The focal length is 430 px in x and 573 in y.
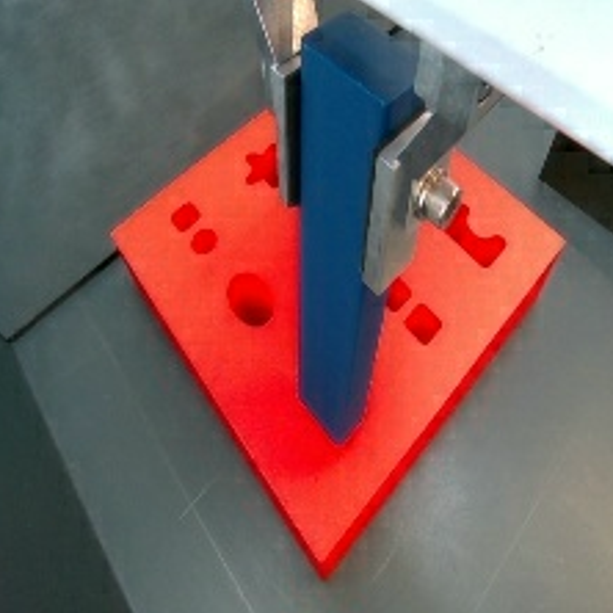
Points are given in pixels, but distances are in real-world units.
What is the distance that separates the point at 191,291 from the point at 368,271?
18.1 centimetres

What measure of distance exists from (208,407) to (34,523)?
0.113 m

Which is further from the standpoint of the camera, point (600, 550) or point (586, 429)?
point (586, 429)

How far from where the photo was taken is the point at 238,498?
0.281 m

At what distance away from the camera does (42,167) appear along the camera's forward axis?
0.340m

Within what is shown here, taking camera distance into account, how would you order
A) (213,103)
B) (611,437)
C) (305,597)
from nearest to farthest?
(305,597), (611,437), (213,103)

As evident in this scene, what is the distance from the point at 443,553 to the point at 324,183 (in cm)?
20.1

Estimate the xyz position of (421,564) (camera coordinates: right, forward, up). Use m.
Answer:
(0.069, 0.257, -0.117)

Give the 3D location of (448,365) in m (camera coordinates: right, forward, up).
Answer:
(0.085, 0.257, -0.027)

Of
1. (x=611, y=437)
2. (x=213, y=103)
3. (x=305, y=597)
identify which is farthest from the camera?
(x=213, y=103)

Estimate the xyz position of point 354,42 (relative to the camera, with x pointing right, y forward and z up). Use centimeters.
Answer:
(1.4, 12.3, 5.7)

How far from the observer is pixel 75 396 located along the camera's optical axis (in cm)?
31.9

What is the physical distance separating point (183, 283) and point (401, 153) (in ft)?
0.703

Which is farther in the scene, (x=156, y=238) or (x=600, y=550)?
(x=156, y=238)

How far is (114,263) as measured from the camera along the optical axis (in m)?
0.370

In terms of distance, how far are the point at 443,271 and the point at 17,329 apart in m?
0.324

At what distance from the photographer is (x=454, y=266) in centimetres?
28.7

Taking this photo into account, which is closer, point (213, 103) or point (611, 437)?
point (611, 437)

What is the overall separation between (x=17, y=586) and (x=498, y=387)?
294mm

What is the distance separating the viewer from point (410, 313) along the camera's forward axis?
0.276 m

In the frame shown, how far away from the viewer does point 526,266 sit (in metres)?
0.284

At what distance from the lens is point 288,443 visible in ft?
0.797

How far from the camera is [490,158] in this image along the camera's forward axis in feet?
1.309
